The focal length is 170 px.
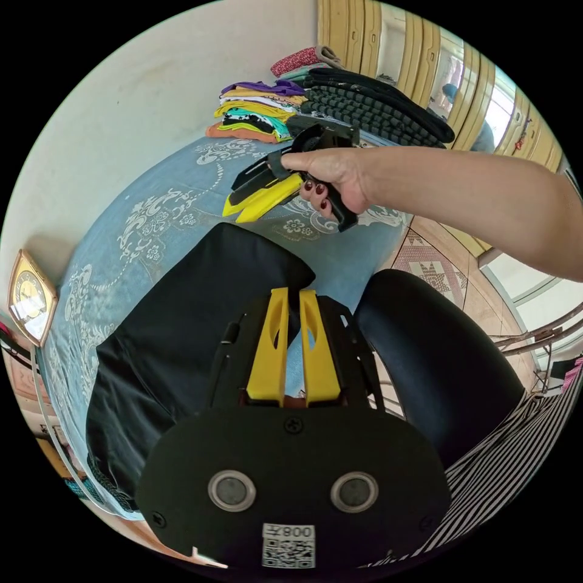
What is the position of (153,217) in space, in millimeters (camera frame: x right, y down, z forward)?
(-503, -282, 438)

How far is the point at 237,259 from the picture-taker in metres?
0.33

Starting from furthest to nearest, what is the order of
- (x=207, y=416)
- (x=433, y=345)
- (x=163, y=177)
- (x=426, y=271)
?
(x=426, y=271)
(x=163, y=177)
(x=433, y=345)
(x=207, y=416)

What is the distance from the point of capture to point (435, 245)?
1.23m

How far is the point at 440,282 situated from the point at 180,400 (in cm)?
170.1

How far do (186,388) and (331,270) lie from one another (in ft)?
1.21

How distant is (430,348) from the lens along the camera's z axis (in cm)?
21.1

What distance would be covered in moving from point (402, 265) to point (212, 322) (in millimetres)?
1350

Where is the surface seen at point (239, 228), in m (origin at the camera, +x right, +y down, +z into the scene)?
(-0.122, -0.151, 0.345)

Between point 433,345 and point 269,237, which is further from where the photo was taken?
point 269,237

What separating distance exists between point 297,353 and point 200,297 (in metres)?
0.22

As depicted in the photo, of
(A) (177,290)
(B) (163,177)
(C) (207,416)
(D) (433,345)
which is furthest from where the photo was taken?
(B) (163,177)

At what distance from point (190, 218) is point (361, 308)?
1.717 ft

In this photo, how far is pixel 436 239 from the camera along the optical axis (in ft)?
4.13

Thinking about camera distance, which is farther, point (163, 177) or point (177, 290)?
point (163, 177)

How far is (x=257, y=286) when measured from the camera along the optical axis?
0.31 m

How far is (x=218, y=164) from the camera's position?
0.53 m

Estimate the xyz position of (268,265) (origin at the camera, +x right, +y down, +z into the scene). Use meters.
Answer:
(-0.051, -0.059, 0.315)

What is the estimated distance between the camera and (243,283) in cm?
31.5

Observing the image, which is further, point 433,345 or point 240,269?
point 240,269

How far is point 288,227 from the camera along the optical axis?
39.1cm

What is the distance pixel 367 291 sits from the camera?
34.7 cm

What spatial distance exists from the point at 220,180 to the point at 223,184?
3.8 cm
